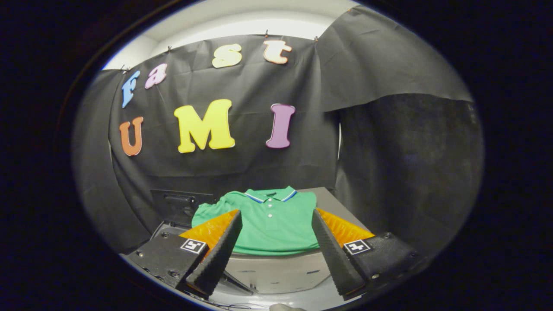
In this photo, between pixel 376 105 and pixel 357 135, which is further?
pixel 357 135

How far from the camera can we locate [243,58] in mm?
623

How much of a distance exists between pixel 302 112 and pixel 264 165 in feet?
1.377

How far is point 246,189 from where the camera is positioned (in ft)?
2.629

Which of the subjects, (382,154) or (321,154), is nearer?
(382,154)

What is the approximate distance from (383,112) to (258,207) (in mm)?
653

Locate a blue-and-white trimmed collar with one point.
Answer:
[286,195]

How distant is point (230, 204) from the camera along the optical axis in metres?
0.331

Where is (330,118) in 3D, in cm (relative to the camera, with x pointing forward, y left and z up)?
(78.7, -30.6, 27.5)

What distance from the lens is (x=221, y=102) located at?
0.665m

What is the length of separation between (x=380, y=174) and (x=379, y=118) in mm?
310

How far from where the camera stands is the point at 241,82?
0.661 metres

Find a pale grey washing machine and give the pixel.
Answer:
(276, 272)

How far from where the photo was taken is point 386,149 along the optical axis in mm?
493

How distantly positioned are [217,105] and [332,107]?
637mm

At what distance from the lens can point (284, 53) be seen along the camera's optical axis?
0.659 m

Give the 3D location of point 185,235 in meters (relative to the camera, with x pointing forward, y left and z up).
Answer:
(0.068, 0.072, -0.068)

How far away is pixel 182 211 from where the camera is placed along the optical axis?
470 millimetres

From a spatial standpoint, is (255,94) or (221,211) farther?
(255,94)
